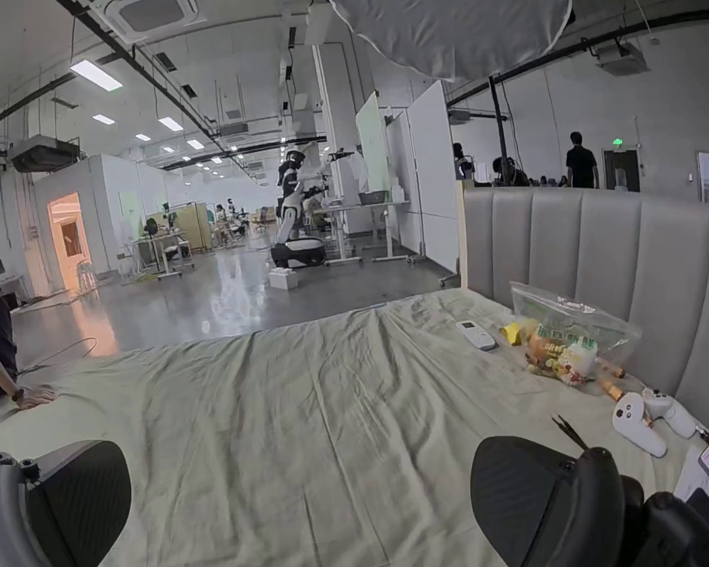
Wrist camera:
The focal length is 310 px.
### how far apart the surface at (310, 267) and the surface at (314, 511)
3728 mm

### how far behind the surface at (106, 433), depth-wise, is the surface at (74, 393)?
135 mm

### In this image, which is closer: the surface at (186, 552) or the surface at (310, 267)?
the surface at (186, 552)

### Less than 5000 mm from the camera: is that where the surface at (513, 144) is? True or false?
false

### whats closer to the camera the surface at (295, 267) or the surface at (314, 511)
the surface at (314, 511)

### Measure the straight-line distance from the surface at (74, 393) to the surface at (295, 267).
3416 mm

